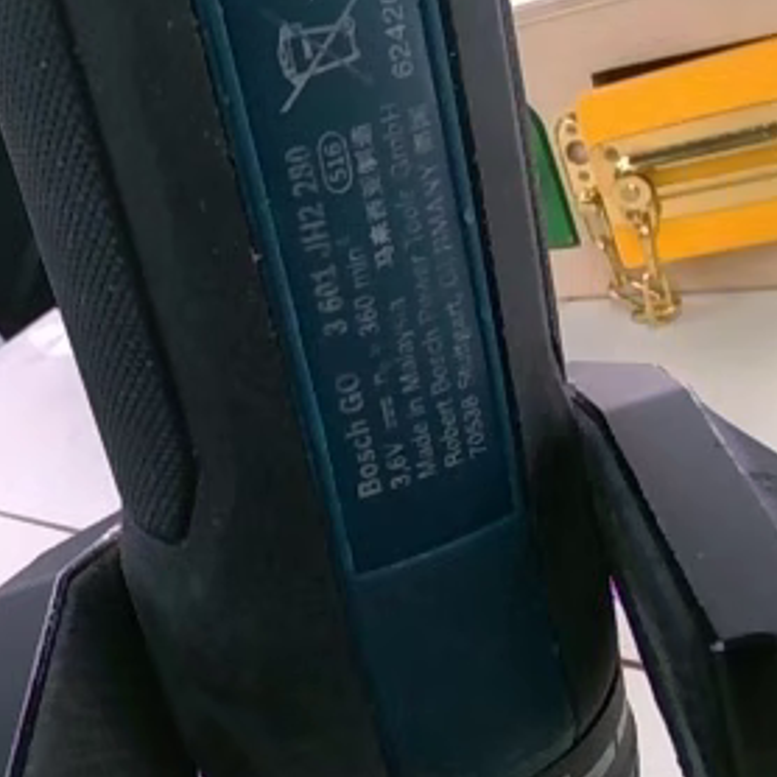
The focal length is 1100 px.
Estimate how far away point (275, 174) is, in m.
0.060
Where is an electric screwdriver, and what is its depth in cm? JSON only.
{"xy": [308, 325], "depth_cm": 6.3}
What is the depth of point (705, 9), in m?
0.346
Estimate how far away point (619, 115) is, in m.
0.369
